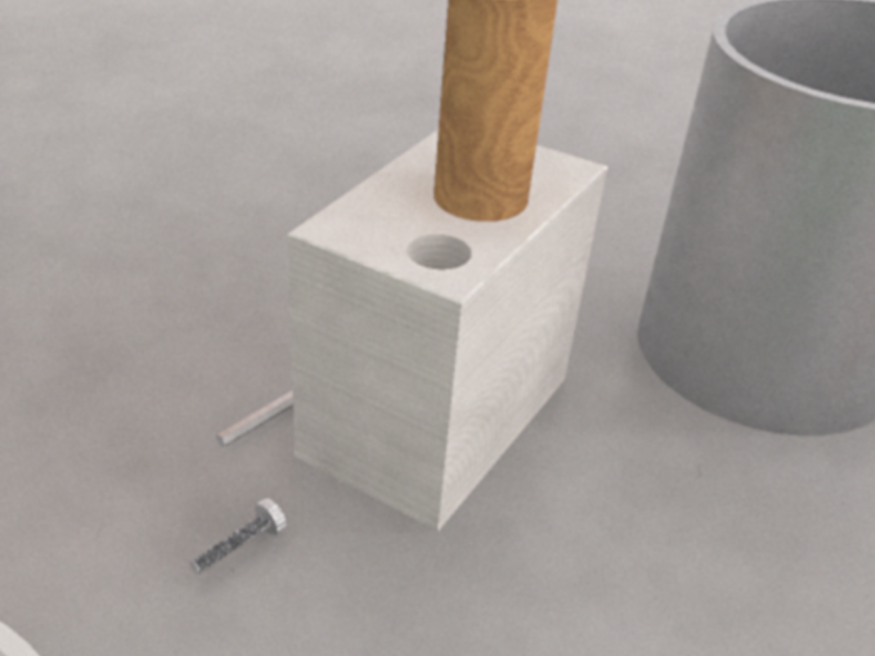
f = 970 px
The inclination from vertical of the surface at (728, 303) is 0°.
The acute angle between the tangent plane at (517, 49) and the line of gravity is 0°.
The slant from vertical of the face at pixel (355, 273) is 0°.
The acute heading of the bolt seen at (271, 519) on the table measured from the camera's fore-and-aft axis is 39°.
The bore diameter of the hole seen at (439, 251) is 1.5 centimetres.
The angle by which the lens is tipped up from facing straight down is 53°.
